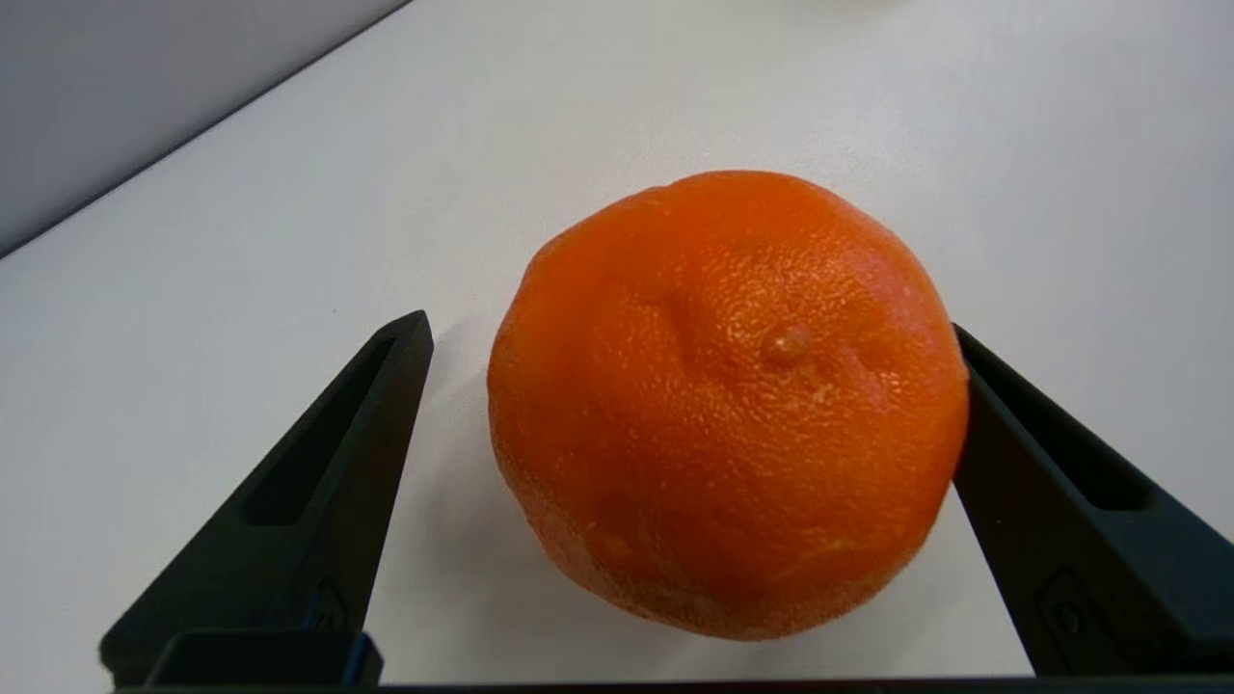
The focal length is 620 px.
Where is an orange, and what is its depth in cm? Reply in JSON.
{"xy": [730, 374], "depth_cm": 7.5}
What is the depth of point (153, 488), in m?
0.14
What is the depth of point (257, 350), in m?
0.14
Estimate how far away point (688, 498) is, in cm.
7.4
